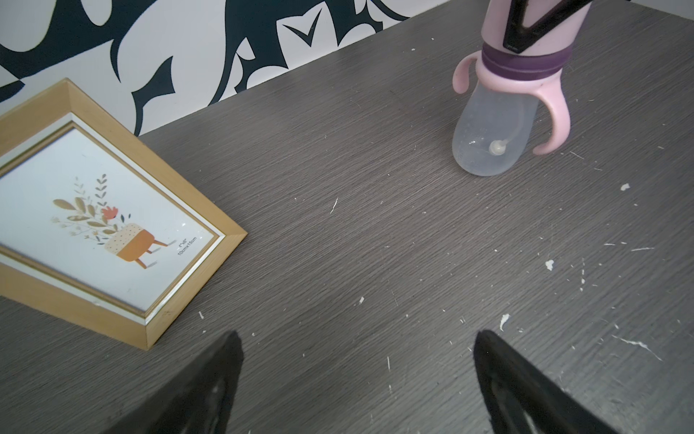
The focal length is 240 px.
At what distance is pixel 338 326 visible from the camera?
0.786 ft

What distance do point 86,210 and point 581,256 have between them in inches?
18.19

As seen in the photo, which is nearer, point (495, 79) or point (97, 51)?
point (495, 79)

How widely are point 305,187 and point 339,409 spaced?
9.21 inches

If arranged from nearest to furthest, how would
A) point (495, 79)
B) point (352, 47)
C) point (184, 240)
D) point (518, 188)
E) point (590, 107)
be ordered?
point (495, 79) → point (184, 240) → point (518, 188) → point (590, 107) → point (352, 47)

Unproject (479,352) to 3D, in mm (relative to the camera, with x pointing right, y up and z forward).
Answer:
(46, -50, 89)

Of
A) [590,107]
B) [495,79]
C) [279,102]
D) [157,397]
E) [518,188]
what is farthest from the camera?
[279,102]

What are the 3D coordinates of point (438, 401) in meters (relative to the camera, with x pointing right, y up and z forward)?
(0.070, -0.149, 0.200)

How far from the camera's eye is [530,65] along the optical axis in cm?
18.6

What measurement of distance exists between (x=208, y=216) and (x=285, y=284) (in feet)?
0.366

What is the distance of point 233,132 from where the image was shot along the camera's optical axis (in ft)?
1.395

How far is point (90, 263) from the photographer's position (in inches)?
8.42

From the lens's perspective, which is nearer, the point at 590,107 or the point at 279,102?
the point at 590,107

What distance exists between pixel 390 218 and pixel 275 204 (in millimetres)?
154

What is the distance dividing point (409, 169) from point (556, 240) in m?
0.176

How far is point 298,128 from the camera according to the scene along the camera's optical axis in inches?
15.94

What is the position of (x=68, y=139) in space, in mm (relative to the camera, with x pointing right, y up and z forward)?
(-232, 52, 196)

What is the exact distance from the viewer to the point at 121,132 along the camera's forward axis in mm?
214

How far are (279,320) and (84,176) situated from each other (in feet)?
0.681

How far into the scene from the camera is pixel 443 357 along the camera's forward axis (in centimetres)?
21.5

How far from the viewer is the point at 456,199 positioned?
295 millimetres

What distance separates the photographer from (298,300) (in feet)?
0.845
